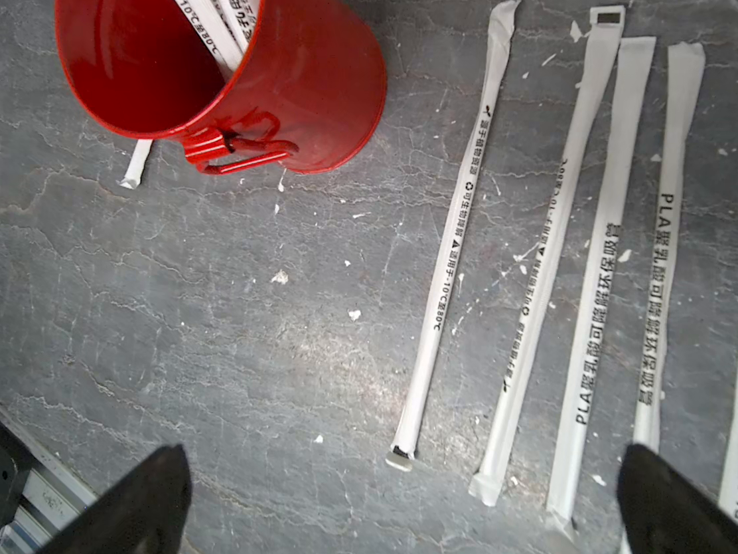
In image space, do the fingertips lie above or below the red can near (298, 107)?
below
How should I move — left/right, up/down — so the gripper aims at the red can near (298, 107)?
1.8 in to the left, 1.7 in up
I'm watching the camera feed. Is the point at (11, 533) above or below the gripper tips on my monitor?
below
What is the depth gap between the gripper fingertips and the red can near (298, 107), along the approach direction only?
4.5 in
